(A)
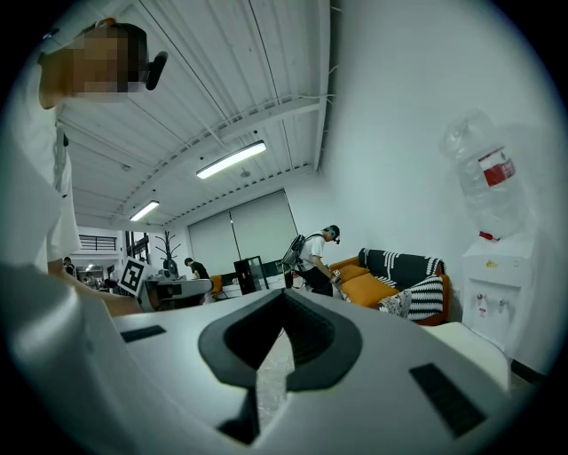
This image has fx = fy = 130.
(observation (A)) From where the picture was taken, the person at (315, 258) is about 5 ft away.
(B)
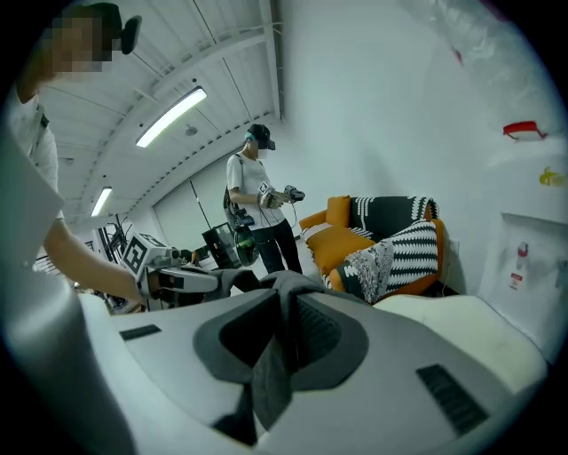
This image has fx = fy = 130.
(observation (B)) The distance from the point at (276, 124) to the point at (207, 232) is 10 ft.
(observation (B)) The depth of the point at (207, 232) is 9 ft.
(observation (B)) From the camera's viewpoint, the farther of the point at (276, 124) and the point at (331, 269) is the point at (276, 124).
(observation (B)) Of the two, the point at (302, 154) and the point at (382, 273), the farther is the point at (302, 154).
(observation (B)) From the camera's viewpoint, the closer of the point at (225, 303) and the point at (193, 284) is the point at (225, 303).
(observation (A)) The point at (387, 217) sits 4 ft from the camera.
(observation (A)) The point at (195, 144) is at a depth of 5 ft.
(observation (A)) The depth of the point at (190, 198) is 10 ft.
